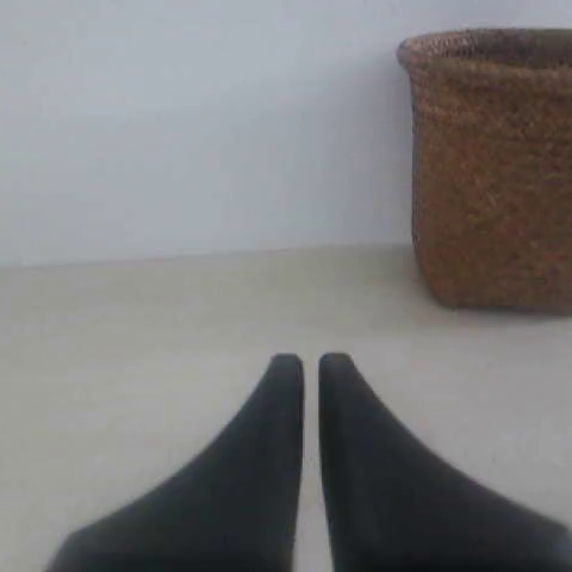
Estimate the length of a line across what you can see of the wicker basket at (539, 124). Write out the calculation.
Physical size ≈ 29.0 cm
Edge pixels: (542, 310), (548, 30)
Apparent size = √((548 - 542)² + (310 - 30)²) = 280 px
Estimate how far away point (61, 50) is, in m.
0.566
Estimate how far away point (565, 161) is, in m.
0.467
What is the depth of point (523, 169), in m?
0.480
